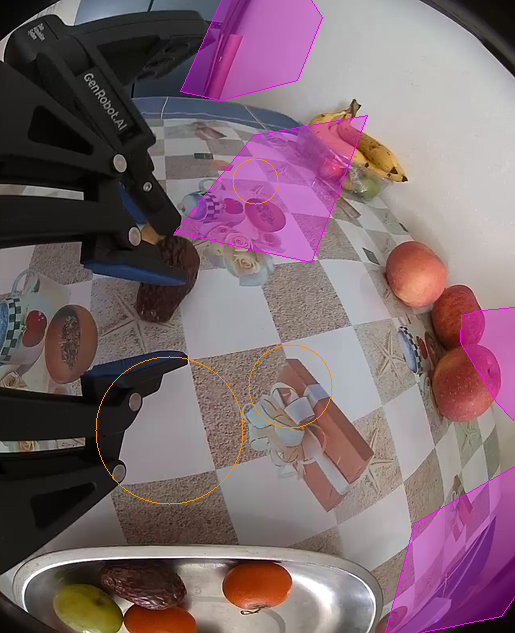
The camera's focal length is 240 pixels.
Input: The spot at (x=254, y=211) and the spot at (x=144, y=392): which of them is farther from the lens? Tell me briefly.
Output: That's the spot at (x=254, y=211).
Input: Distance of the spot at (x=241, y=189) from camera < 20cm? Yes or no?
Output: No
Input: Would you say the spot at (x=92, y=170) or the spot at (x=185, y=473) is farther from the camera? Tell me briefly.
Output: The spot at (x=185, y=473) is more distant.
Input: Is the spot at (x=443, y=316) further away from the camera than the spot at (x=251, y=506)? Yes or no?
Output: Yes
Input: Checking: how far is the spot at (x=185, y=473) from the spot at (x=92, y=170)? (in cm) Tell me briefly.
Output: Roughly 14.0cm.
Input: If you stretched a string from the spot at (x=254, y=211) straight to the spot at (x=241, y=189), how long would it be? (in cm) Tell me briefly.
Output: roughly 4.2cm
